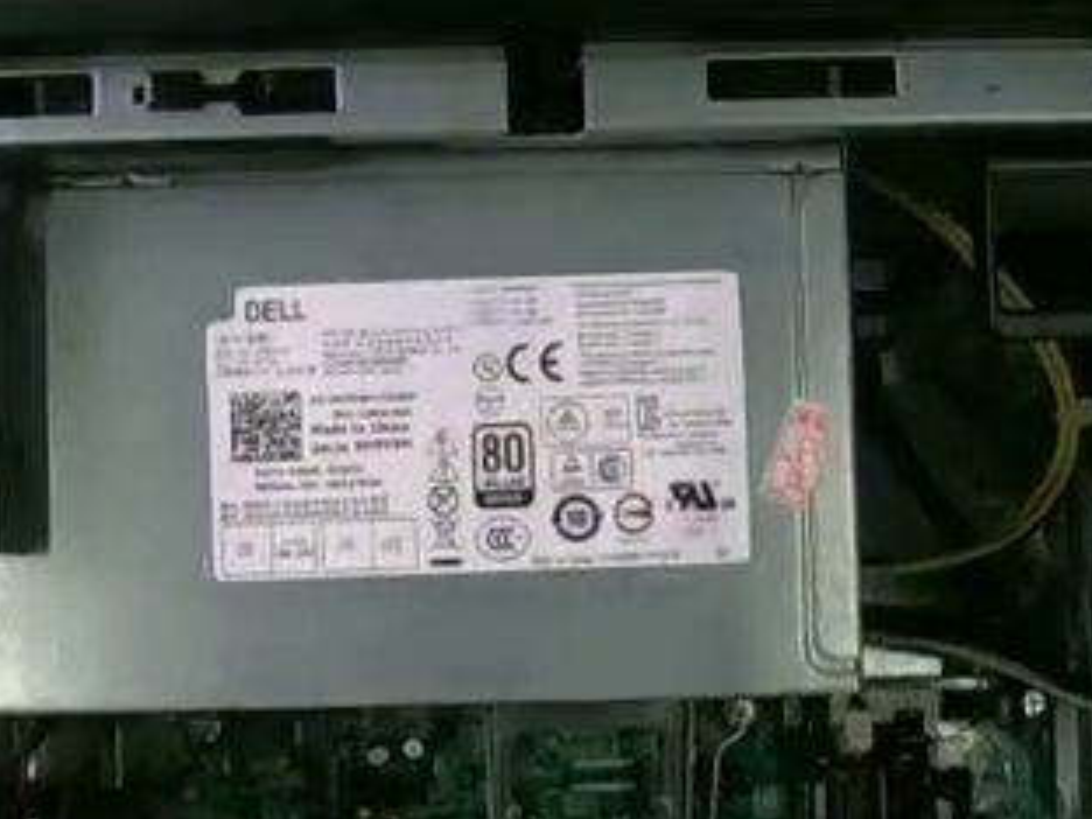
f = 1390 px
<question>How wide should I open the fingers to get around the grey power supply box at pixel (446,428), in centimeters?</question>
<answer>7.9cm</answer>
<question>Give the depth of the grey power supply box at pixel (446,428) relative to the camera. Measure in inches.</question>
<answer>7.9in</answer>
